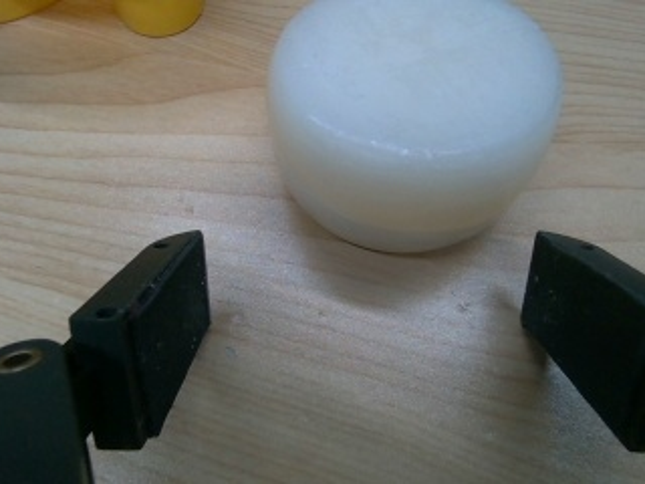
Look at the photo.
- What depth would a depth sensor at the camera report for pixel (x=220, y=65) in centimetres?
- 14.5cm.
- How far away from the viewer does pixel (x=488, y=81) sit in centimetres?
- 8.8cm.
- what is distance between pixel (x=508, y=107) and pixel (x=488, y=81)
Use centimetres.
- 0.7cm.
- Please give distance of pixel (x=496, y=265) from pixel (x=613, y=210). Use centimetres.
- 3.8cm.
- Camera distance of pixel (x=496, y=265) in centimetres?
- 10.9cm.
